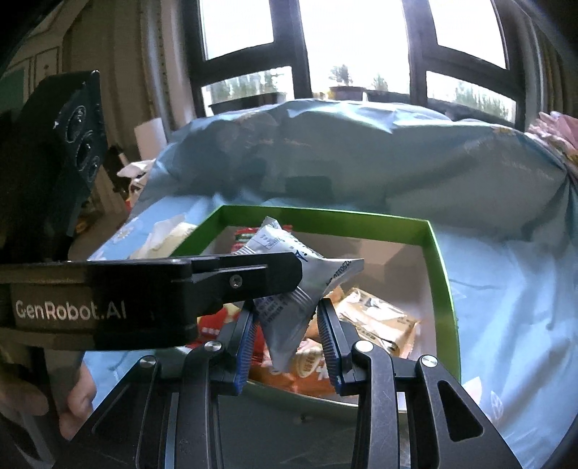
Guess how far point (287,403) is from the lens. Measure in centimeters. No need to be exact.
The depth is 12 centimeters.

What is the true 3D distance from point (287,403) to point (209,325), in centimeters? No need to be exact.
Approximately 8 centimeters.

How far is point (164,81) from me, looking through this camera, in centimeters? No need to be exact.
About 86 centimeters.

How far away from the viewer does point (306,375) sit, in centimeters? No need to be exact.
Depth: 13 centimeters.

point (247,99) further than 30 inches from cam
Yep.

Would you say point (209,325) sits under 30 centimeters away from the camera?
Yep.

